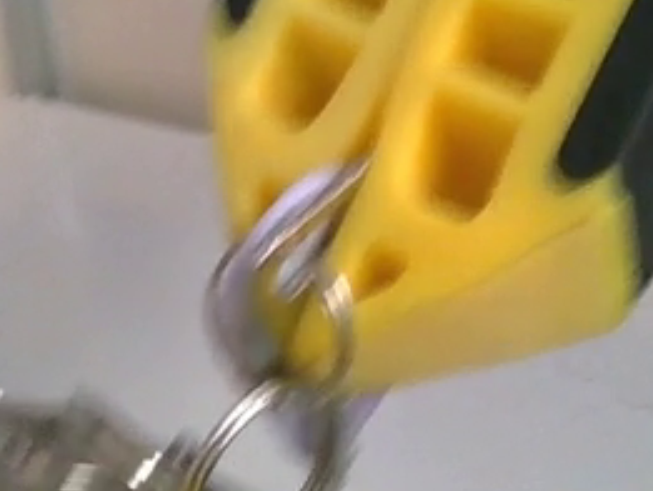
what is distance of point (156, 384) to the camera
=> 0.63 meters
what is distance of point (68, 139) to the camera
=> 0.87 meters
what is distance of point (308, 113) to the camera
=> 0.11 meters
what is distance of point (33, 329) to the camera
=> 0.67 meters
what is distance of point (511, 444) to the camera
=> 0.59 meters
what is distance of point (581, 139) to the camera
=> 0.09 meters
